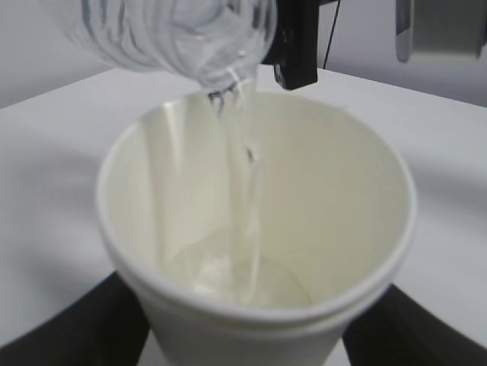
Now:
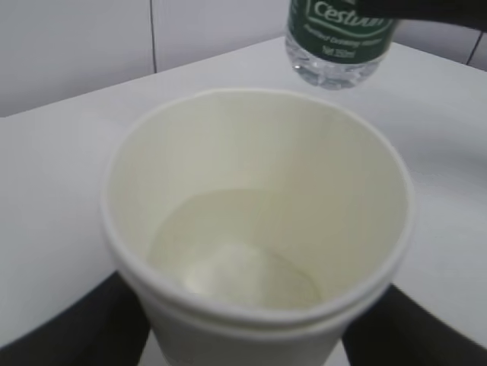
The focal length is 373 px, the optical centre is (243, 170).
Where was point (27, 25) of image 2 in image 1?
out of view
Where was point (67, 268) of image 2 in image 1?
out of view
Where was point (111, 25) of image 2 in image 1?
out of view
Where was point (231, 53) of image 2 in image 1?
[85, 80]
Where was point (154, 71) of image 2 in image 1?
out of view
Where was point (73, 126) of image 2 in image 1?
out of view
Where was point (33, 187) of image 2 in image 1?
out of view
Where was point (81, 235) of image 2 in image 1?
out of view
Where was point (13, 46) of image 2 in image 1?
out of view
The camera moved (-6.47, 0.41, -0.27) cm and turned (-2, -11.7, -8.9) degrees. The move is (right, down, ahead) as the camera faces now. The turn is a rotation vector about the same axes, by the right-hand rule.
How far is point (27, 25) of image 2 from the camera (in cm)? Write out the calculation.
In image 1: out of view, so can't triangulate
Depth ≈ 32.3 cm
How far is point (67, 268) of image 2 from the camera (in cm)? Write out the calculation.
In image 1: out of view, so can't triangulate
Depth ≈ 20.3 cm
